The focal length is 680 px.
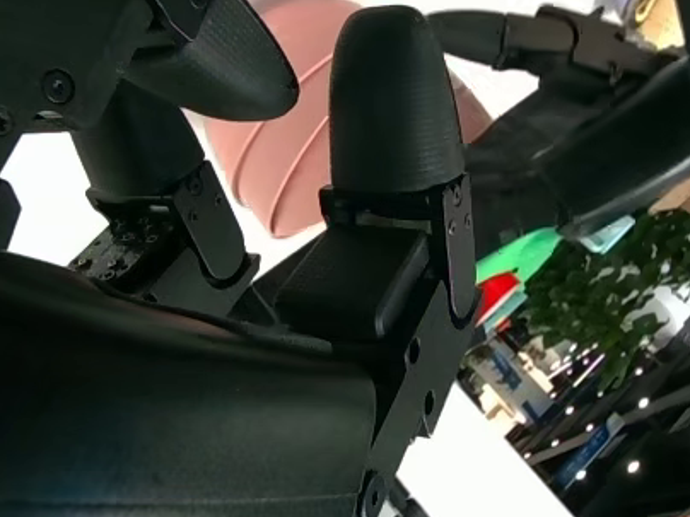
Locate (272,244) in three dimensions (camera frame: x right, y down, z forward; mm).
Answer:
(-61, -13, 583)

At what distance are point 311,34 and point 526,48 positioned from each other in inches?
4.07

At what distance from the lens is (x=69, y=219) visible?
1.155 ft

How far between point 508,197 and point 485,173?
0.014 metres

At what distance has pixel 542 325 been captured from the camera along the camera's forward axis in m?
3.694

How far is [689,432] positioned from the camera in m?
4.766

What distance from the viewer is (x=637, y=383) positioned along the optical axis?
5.056 m

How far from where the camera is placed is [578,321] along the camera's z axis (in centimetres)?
367.9

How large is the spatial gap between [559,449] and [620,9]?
5.010 metres

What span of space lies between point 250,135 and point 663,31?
563 mm

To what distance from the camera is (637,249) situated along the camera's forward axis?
3.609 m

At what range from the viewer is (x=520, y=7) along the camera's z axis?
56.4 centimetres

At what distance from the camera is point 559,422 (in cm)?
525.2

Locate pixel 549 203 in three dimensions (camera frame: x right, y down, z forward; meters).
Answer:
(0.084, -0.023, 0.272)

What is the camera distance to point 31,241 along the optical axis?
34.5 cm

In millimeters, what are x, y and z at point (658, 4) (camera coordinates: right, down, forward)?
(328, -266, 662)
